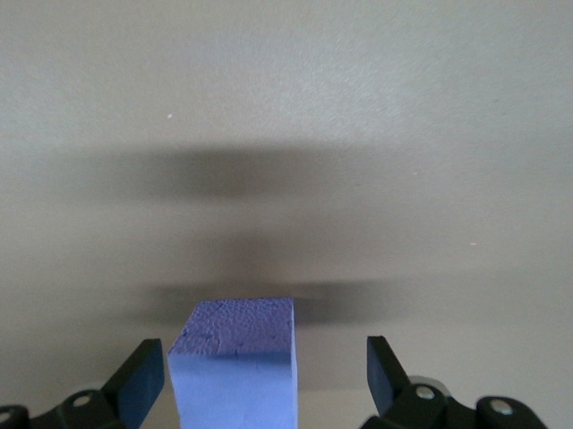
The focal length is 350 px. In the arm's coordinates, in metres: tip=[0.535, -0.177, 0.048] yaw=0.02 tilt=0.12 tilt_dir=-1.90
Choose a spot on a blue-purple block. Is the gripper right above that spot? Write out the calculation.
Blue-purple block: at (231, 357)
Where the gripper would land: (267, 331)
Gap right in the image ≈ -0.016 m
Gap up in the image ≈ -0.008 m
Image right, in the arm's axes = (cos(yaw), sin(yaw)) = (cos(0.02), sin(0.02)) = (1.000, 0.020)
Image up, in the arm's axes = (-sin(yaw), cos(yaw)) = (-0.020, 1.000)
Move = gap right × image right + gap up × image up = -0.016 × (1.000, 0.020) + (-0.008) × (-0.020, 1.000) = (-0.016, -0.008) m
Goal = tip + move = (0.535, -0.177) + (-0.016, -0.008) = (0.519, -0.185) m
Distance to move = √((-0.016)² + (-0.008)²) = 0.018 m
Lined up (within 0.02 m)? 0.018 < 0.02, so yes
